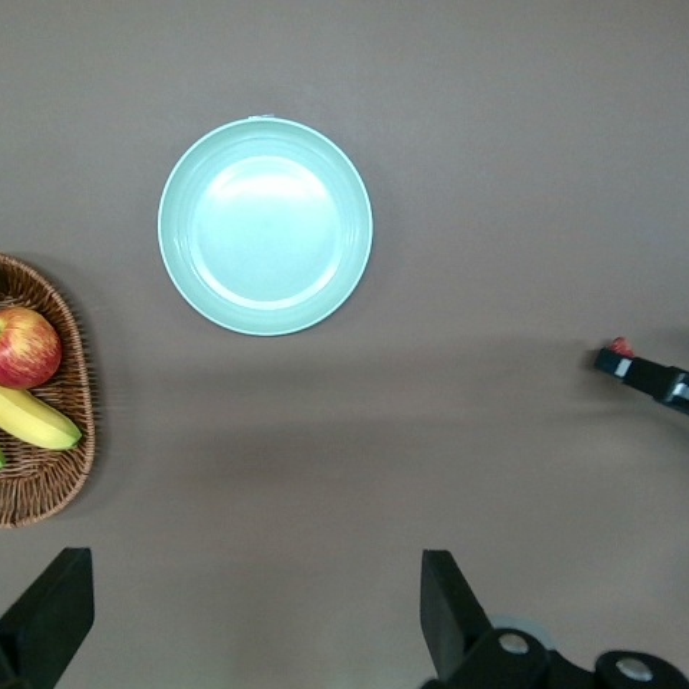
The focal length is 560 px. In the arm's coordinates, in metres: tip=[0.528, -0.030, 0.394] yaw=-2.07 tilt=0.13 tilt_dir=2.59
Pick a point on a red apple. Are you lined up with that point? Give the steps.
Red apple: at (13, 345)
Where the gripper would land: (285, 330)
Offset right in the picture ≈ -0.236 m
Offset up in the picture ≈ 0.002 m
Picture right, in the arm's axes = (cos(yaw), sin(yaw)) = (cos(-2.07), sin(-2.07)) = (-0.479, -0.878)
Picture up, in the arm's axes = (-sin(yaw), cos(yaw)) = (0.878, -0.479)
Move = offset right × picture right + offset up × picture up = -0.236 × (-0.479, -0.878) + 0.002 × (0.878, -0.479) = (0.115, 0.206) m
New position = tip + move = (0.528, -0.030) + (0.115, 0.206) = (0.643, 0.176) m
Length of the move = √(0.115² + 0.206²) = 0.236 m
Lined up (within 0.02 m)? 0.236 ≥ 0.02, so no
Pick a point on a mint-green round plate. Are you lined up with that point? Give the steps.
Mint-green round plate: at (266, 218)
Where the gripper would land: (285, 330)
Offset right in the picture ≈ -0.016 m
Offset up in the picture ≈ 0.105 m
Picture right, in the arm's axes = (cos(yaw), sin(yaw)) = (cos(-2.07), sin(-2.07)) = (-0.479, -0.878)
Picture up, in the arm's axes = (-sin(yaw), cos(yaw)) = (0.878, -0.479)
Move = offset right × picture right + offset up × picture up = -0.016 × (-0.479, -0.878) + 0.105 × (0.878, -0.479) = (0.100, -0.036) m
New position = tip + move = (0.528, -0.030) + (0.100, -0.036) = (0.628, -0.066) m
Length of the move = √(0.100² + (-0.036)²) = 0.106 m
Lined up (within 0.02 m)? 0.106 ≥ 0.02, so no
